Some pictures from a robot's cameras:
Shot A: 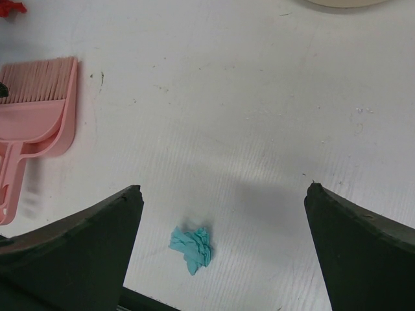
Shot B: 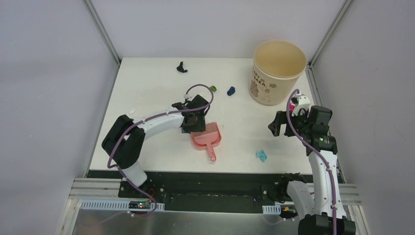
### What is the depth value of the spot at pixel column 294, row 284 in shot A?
10.9 in.

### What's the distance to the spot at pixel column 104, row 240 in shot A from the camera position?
4.1 in.

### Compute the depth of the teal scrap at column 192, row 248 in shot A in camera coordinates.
11.3 in.

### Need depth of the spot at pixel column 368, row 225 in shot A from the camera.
3.4 in.

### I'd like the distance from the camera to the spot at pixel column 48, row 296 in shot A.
2.9 in.

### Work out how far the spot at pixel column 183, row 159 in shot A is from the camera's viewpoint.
12.6 in.

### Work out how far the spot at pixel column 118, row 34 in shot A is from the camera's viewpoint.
13.9 in.

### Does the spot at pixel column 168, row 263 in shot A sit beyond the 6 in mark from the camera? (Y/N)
Y.

